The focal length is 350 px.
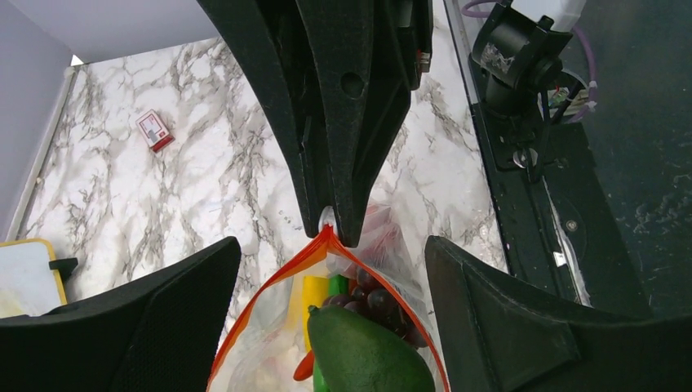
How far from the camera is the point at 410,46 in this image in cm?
13.4

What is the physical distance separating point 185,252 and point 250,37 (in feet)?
1.445

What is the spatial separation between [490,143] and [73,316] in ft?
1.535

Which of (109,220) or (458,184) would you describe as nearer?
(458,184)

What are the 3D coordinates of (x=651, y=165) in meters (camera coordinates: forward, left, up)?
(0.413, -0.357, 0.041)

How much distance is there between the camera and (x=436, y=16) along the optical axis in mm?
571

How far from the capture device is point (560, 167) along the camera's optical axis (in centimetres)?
43.1

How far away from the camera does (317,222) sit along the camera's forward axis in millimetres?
161

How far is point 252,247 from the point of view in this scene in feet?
1.540

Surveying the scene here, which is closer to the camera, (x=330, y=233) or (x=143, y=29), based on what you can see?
(x=330, y=233)

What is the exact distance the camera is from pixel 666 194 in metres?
0.397

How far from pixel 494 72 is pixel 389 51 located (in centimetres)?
30.9

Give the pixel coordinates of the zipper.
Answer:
[299, 260]

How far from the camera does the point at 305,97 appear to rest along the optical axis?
130 millimetres

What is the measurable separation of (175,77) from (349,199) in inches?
24.33

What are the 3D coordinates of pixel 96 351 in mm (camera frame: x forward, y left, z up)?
(64, 46, -28)

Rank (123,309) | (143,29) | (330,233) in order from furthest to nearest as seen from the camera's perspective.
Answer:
(143,29) > (330,233) > (123,309)

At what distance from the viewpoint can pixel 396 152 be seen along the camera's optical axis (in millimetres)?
486
